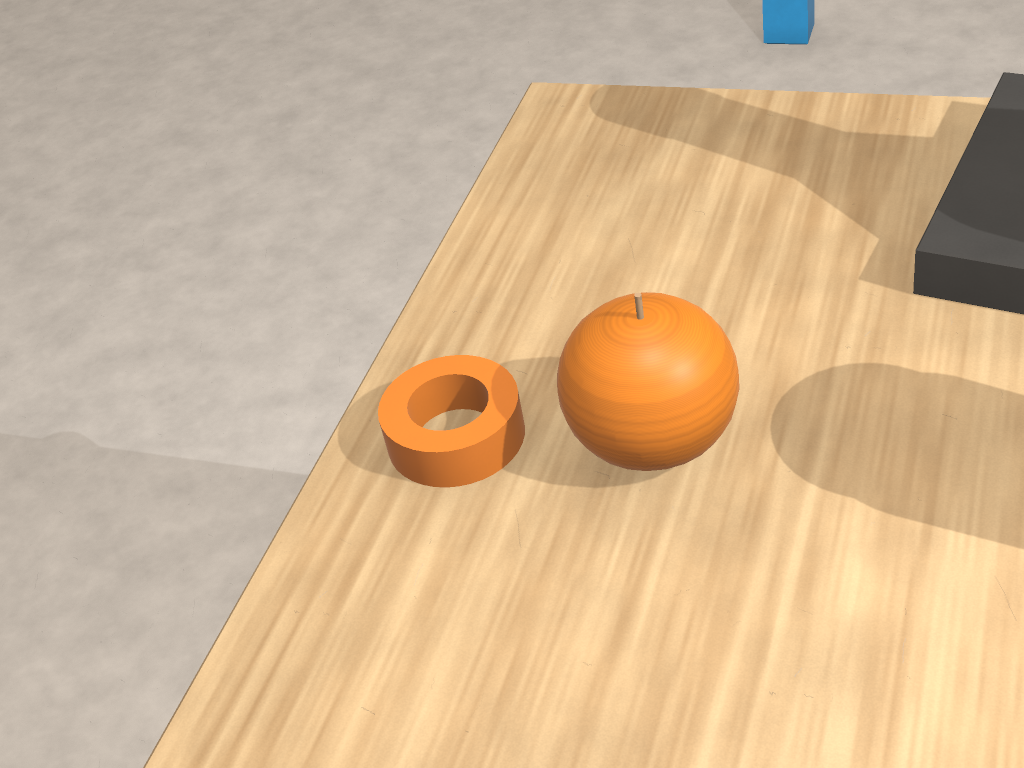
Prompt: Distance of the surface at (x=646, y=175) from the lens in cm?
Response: ~67 centimetres.

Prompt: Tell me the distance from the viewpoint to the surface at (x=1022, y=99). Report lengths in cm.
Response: ~63 centimetres.

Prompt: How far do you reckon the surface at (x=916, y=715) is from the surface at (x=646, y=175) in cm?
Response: ~32 centimetres.

